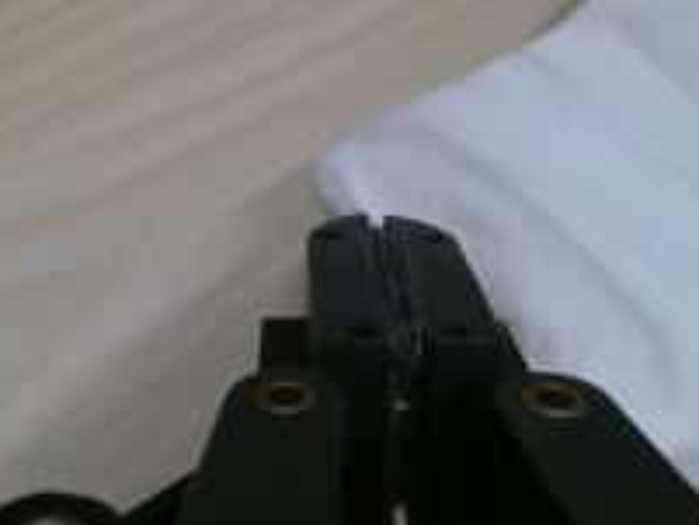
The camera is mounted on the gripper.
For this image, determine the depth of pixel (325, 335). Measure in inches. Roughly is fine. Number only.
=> 3
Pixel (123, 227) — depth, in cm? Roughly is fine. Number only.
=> 13
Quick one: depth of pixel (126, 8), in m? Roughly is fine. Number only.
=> 0.15
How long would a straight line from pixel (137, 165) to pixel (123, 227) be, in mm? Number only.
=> 13
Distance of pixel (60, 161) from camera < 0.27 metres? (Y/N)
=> Y
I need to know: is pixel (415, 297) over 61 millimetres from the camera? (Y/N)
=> Y
